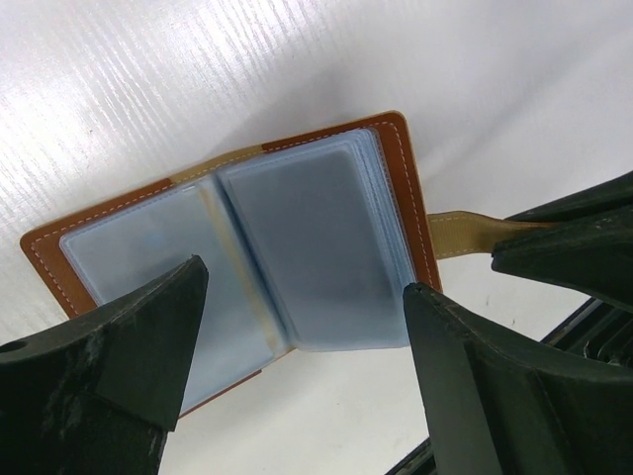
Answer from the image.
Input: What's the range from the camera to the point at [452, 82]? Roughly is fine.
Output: around 20 cm
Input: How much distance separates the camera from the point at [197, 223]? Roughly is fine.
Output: around 16 cm
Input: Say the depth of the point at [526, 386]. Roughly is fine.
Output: around 6 cm
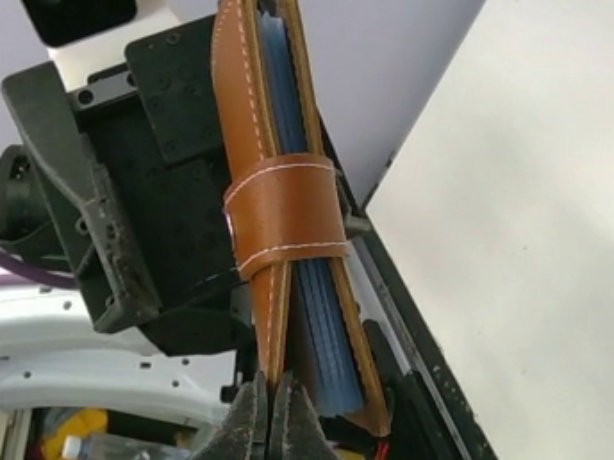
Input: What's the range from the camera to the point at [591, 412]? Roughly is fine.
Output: around 40 cm
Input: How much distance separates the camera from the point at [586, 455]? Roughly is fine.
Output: around 39 cm
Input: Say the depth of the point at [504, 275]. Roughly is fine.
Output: around 51 cm
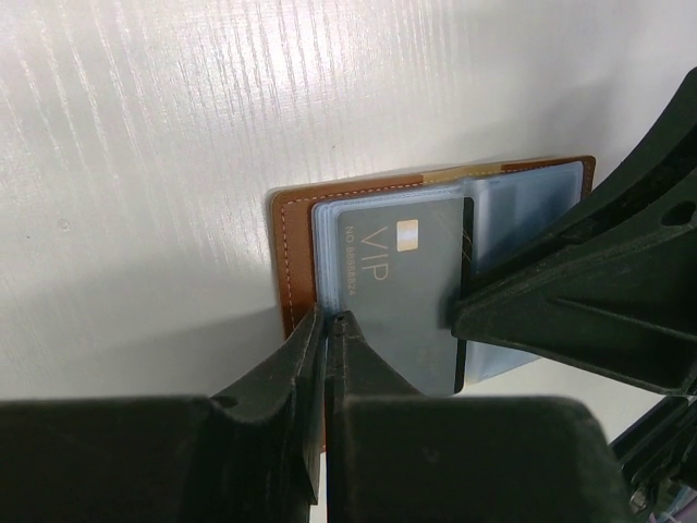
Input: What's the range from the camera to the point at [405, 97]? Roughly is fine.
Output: around 15 cm
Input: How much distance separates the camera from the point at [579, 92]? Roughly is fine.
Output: around 20 cm
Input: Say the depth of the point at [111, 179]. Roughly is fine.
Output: around 11 cm
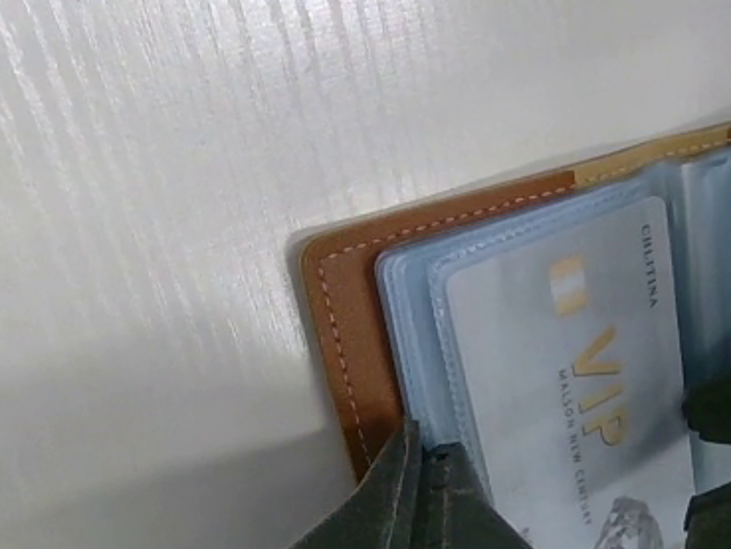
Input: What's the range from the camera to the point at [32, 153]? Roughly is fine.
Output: around 12 cm
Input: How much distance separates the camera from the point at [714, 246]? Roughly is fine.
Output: around 16 cm
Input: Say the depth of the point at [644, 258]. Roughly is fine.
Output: around 15 cm
